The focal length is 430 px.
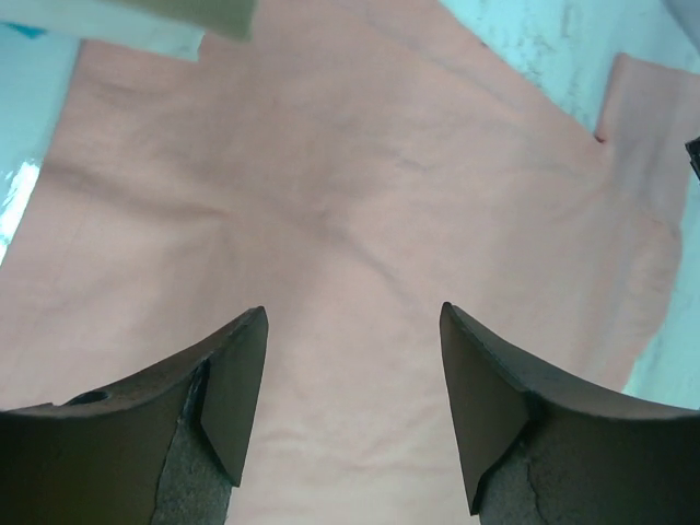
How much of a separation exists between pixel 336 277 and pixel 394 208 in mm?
67

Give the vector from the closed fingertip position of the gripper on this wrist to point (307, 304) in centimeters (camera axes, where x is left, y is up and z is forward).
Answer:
(3.2, -1.0, 15.2)

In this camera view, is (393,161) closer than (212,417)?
No

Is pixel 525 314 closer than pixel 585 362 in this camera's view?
Yes

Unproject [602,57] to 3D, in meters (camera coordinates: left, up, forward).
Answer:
(-0.227, 0.190, 0.390)

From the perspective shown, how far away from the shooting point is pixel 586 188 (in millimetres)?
422

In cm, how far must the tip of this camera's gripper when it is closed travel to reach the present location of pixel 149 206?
15.4

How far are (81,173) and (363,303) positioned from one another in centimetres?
19.7

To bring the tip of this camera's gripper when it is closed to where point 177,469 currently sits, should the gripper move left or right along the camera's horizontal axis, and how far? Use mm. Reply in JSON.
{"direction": "left", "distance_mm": 30}

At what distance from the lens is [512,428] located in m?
0.08

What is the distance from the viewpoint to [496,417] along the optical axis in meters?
0.09

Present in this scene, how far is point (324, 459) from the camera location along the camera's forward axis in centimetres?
34.0

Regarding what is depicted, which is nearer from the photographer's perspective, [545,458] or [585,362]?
[545,458]

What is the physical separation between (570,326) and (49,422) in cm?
49.5

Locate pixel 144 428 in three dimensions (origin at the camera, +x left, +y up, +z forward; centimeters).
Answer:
(3.2, -2.5, 6.4)

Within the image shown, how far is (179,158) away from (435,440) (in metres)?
0.32

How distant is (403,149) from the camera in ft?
1.02

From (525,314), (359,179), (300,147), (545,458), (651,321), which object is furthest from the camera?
(651,321)

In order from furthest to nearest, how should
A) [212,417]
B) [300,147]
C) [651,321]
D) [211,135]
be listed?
1. [651,321]
2. [300,147]
3. [211,135]
4. [212,417]

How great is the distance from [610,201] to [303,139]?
0.35m

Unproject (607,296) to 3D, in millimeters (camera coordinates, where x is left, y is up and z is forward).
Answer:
(-286, -37, 482)

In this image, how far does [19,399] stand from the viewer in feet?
0.75

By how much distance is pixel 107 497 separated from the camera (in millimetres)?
59

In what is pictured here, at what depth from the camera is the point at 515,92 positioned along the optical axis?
35.0 centimetres

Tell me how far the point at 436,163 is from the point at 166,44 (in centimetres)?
20.7

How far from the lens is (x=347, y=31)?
0.27 metres

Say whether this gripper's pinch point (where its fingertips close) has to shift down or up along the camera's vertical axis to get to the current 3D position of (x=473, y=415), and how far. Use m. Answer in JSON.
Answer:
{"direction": "down", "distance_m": 0.019}
